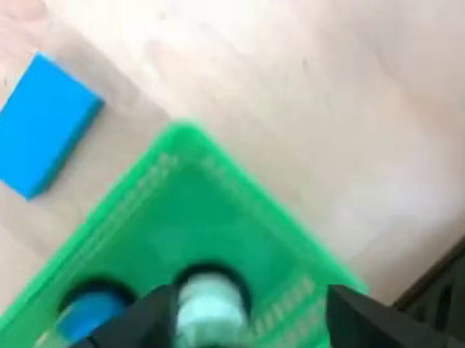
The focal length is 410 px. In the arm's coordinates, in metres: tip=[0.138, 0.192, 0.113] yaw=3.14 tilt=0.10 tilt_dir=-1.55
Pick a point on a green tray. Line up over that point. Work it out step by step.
Green tray: at (182, 191)
Going straight down, the gripper lands at: (229, 205)
Gap right in the image ~ -0.026 m
Gap up in the image ~ 0.007 m
Image right, in the arm's axes = (cos(yaw), sin(yaw)) = (cos(3.14), sin(3.14)) = (-1.000, 0.002)
Image up, in the arm's axes = (-sin(yaw), cos(yaw)) = (-0.002, -1.000)
Move = gap right * image right + gap up * image up = -0.026 * (-1.000, 0.002) + 0.007 * (-0.002, -1.000) = (0.026, -0.007) m
New position = tip + move = (0.138, 0.192) + (0.026, -0.007) = (0.164, 0.185) m
Distance to move = sqrt(0.026**2 + (-0.007)**2) = 0.027 m
Already lined up (within 0.02 m)? 0.027 >= 0.02, so no
